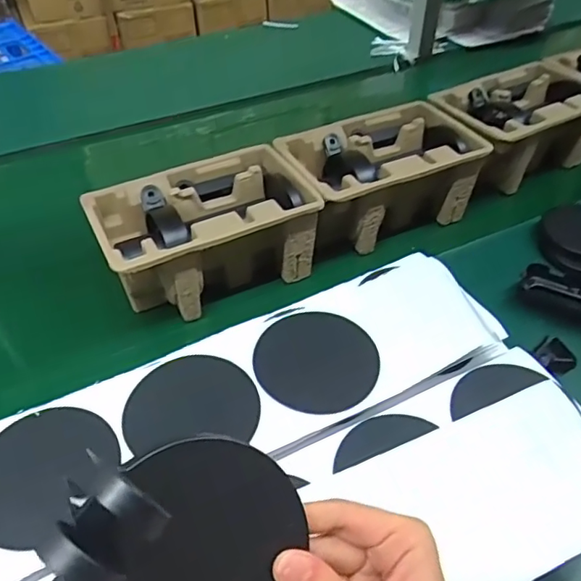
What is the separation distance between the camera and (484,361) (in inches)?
17.38

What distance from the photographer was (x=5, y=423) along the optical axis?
37.7 centimetres

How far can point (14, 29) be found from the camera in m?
1.530

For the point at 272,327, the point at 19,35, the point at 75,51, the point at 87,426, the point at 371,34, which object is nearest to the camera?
the point at 87,426

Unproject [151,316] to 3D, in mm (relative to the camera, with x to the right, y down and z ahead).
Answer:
(-155, 29, 598)

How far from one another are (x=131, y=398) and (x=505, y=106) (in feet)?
2.032

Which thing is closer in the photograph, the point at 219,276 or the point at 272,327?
the point at 272,327

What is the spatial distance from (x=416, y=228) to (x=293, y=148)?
194 mm

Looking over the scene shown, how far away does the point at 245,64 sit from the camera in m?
1.206

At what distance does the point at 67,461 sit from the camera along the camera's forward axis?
0.359m

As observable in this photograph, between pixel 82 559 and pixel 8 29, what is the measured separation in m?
1.780

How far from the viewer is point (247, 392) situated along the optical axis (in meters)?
0.390

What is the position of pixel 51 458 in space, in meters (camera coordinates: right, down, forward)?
(-0.160, 0.112, 0.360)

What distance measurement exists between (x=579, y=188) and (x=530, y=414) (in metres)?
0.542

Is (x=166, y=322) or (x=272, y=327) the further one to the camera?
(x=166, y=322)

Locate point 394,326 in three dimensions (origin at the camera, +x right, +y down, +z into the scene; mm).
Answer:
(86, 30, 446)

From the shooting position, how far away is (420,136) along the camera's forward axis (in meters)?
0.691

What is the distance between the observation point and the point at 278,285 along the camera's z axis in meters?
0.634

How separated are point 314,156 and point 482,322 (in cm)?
31.8

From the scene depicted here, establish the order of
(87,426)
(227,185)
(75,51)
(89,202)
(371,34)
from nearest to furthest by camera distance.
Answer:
(87,426) < (89,202) < (227,185) < (371,34) < (75,51)

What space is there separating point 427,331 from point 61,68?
43.80 inches

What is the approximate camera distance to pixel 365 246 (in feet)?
2.166

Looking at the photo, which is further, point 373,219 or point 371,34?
point 371,34
